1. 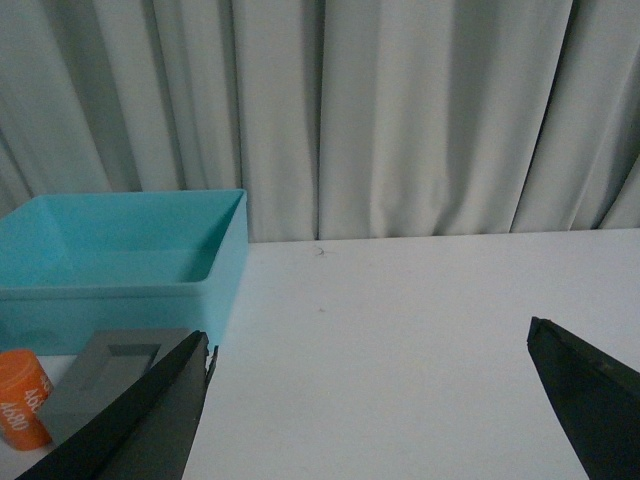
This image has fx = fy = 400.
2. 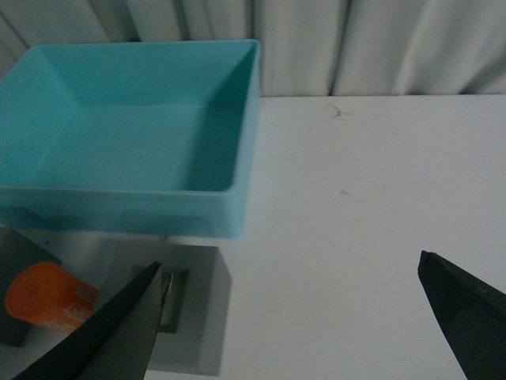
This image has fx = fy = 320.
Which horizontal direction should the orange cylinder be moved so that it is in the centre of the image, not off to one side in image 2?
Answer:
Right.
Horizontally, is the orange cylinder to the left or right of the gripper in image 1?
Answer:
Left.
